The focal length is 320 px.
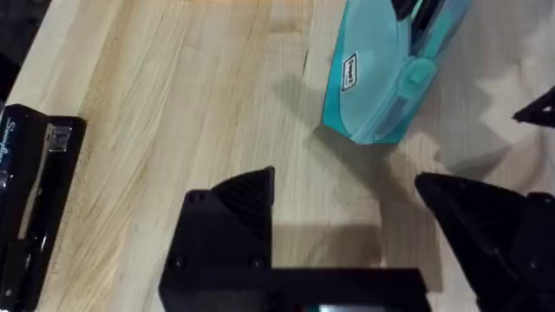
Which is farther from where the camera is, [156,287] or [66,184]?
[66,184]

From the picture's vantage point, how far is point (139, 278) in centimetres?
27.9

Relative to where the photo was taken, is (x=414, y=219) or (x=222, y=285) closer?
(x=222, y=285)

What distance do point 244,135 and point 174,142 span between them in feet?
0.230

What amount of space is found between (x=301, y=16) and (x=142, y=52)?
180mm

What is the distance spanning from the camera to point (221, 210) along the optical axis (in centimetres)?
15.3

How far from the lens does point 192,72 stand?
0.338 m

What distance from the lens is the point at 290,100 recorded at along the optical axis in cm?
31.8

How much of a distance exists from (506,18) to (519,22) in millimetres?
12

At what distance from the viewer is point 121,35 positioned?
1.183ft

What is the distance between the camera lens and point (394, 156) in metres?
0.293

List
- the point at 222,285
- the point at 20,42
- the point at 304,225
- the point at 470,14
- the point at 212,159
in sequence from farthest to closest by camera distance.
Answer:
the point at 20,42, the point at 470,14, the point at 212,159, the point at 304,225, the point at 222,285

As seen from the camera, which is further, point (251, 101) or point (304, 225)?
point (251, 101)

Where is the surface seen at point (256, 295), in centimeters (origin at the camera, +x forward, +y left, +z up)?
(10.5, 0.6, -4.6)

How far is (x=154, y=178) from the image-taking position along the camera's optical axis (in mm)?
306

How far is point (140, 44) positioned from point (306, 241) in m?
0.280

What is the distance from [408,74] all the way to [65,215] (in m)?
0.324

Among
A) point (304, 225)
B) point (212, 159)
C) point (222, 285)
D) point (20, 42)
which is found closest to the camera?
point (222, 285)

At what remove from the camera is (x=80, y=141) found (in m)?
0.322

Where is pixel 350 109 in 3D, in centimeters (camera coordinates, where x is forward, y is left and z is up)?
(26.6, -6.4, 4.2)

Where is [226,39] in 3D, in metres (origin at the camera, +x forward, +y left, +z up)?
(0.347, 0.053, 0.132)

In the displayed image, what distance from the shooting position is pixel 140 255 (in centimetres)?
28.5

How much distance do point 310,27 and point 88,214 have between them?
29.5cm
